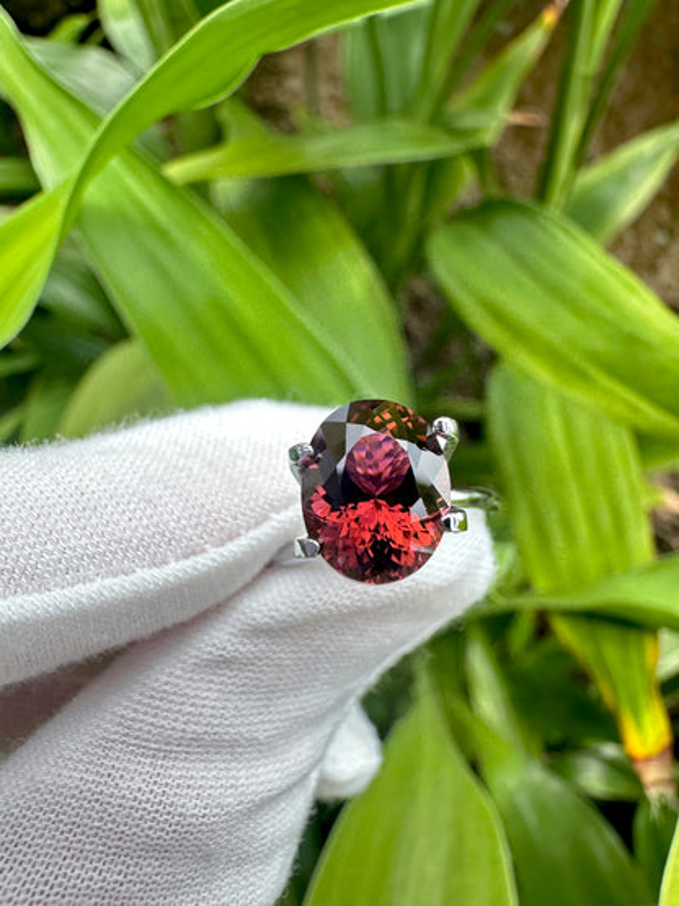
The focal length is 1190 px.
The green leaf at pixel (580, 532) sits 9.7 inches from the camera.
